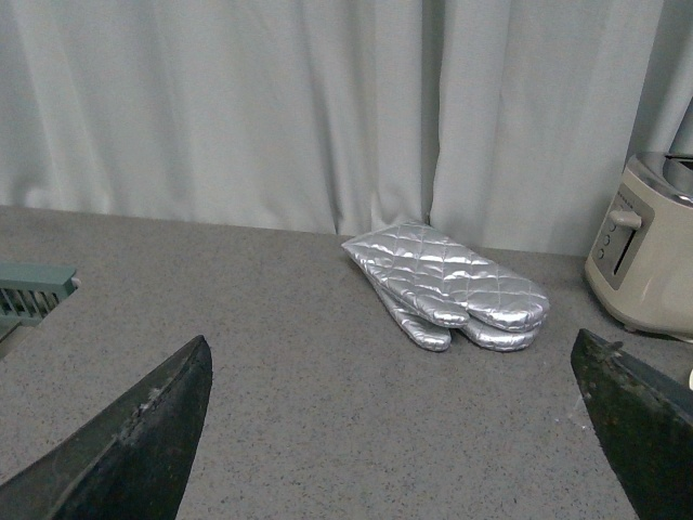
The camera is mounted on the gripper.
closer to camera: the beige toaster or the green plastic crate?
The beige toaster.
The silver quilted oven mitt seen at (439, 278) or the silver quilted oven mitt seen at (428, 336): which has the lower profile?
The silver quilted oven mitt seen at (428, 336).
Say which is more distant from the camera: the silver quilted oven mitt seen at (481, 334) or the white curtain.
The white curtain.
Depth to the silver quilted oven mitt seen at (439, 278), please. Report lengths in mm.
Approx. 572 mm.
